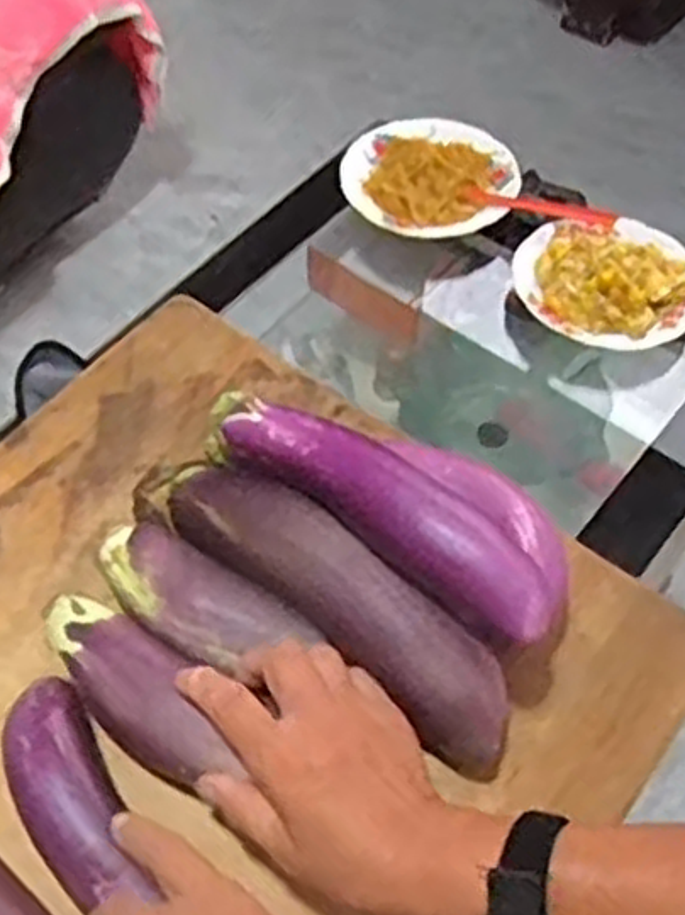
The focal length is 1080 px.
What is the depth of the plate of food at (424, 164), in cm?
124.7
